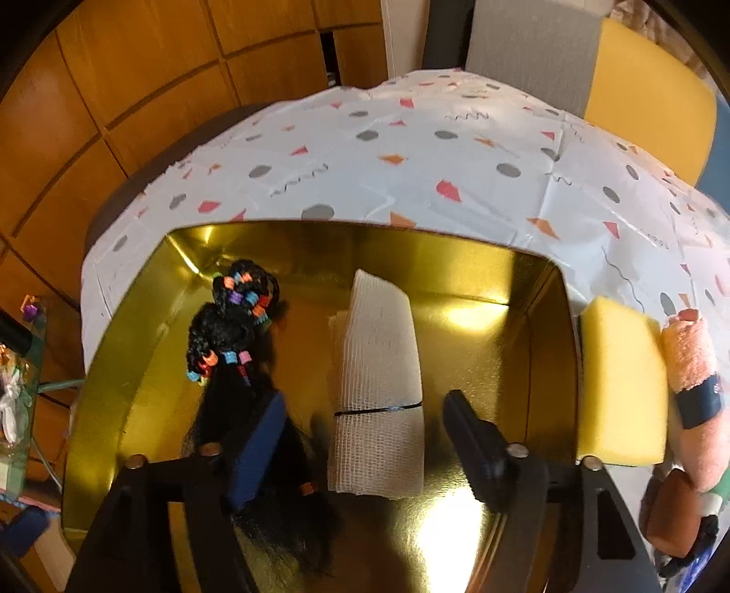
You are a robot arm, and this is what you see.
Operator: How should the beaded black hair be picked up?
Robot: Gently, without snagging or pulling the strands.
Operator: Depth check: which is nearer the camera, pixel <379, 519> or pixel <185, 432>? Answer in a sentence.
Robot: Pixel <379, 519> is nearer the lens.
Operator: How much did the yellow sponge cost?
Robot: Can't tell from a photo.
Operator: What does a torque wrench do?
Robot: It tightens a bolt or nut to a set torque.
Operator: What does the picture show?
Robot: A dark gripper reaches over a shiny gold tray holding a folded mesh cloth and a bundle of black hair with colorful beads, on a table with a patterned white cover.
